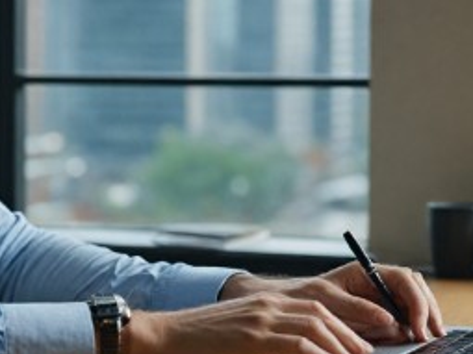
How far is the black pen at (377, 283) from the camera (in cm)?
179.0
